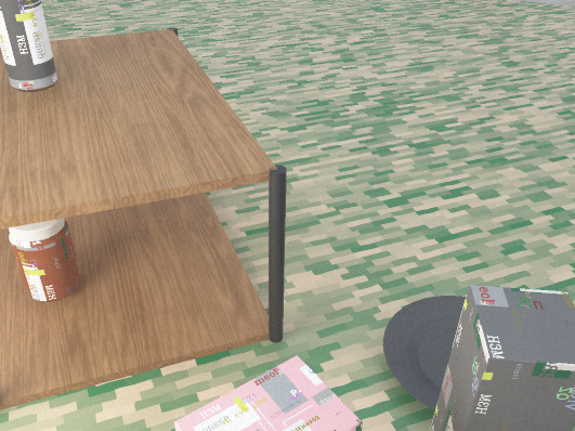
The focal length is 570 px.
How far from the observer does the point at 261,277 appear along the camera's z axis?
72.2cm

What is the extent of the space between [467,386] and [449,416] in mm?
57

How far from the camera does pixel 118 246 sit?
0.753 metres

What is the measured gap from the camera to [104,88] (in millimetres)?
671

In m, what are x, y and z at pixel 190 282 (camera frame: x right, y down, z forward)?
(-0.120, 0.082, 0.696)

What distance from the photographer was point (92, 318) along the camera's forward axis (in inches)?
25.16

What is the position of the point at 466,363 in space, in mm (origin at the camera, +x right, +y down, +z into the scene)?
(129, 107, 413)

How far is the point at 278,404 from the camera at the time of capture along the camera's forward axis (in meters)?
0.359

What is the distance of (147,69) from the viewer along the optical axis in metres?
0.723

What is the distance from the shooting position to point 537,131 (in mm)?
1092

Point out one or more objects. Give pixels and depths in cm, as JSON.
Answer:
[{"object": "jar", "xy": [46, 259], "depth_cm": 62.2}, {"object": "box", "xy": [510, 391], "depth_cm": 37.7}]

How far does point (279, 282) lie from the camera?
581 millimetres

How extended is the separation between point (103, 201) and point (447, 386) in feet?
1.048

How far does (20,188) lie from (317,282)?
14.61 inches

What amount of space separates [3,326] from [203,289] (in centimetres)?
22.6
